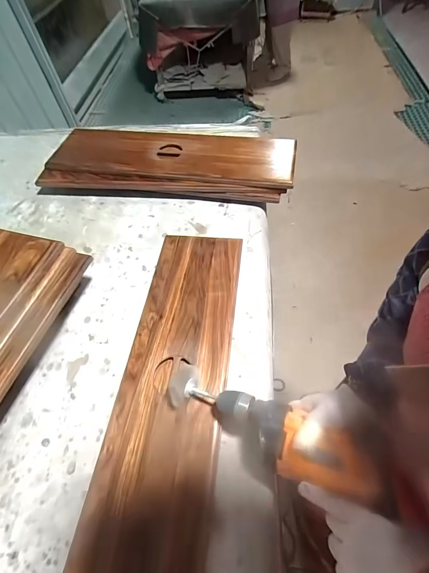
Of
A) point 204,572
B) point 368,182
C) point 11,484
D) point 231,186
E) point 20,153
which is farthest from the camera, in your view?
point 368,182

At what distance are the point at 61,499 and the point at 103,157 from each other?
0.73 metres

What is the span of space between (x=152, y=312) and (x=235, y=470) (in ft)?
1.00

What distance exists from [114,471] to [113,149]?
726 millimetres

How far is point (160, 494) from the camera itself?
1.344 ft

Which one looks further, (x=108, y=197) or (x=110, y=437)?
(x=108, y=197)

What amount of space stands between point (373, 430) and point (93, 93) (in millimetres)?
2658

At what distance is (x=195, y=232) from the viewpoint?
2.294 feet

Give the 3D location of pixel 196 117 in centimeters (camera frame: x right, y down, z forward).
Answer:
(-15.4, -141.5, 245.9)

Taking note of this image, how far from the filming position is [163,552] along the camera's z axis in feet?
1.25

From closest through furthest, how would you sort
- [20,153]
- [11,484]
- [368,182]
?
1. [11,484]
2. [20,153]
3. [368,182]

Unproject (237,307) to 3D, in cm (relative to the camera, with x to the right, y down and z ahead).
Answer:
(4.7, 4.2, 58.6)

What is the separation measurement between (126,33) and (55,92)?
767 mm

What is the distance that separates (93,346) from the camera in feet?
1.82

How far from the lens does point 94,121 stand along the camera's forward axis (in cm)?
220.3

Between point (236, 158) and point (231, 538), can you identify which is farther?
point (236, 158)

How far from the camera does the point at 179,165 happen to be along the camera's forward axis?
73.4 cm

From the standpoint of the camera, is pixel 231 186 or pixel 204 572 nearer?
pixel 204 572

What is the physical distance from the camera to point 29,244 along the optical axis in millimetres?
536

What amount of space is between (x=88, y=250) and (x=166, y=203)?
0.735ft

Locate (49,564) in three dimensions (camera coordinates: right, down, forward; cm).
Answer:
(-22.2, 37.3, 39.4)

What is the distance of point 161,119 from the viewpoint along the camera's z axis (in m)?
2.45

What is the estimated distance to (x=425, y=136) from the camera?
214.1cm
